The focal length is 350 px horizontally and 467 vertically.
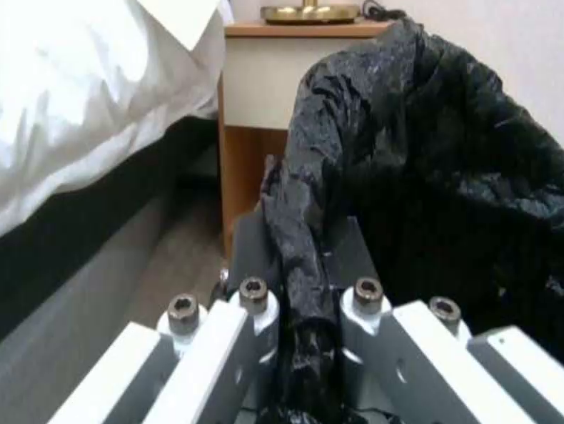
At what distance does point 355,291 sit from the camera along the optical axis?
9.7 cm

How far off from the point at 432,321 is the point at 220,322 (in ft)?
0.161

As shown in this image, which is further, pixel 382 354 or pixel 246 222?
pixel 246 222

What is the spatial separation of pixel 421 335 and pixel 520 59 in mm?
1046

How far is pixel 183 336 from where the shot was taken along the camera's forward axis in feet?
0.299

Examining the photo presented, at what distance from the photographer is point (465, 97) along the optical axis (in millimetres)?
173

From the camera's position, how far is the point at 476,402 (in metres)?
0.064

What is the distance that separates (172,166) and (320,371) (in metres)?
0.726

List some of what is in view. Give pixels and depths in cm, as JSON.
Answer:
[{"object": "black bag", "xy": [432, 164], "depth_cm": 18.1}]

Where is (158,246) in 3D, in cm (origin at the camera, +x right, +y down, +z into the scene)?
(-33.8, 7.0, 93.7)

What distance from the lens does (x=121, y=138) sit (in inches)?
19.65

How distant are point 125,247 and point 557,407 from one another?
29.26 inches

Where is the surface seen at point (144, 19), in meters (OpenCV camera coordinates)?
(-0.206, -0.216, 0.511)

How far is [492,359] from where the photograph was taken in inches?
3.05

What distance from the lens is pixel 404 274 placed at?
19.5 centimetres

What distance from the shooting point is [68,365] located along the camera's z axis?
1.681 feet

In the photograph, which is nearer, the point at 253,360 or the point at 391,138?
the point at 253,360

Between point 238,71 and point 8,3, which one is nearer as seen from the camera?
point 8,3
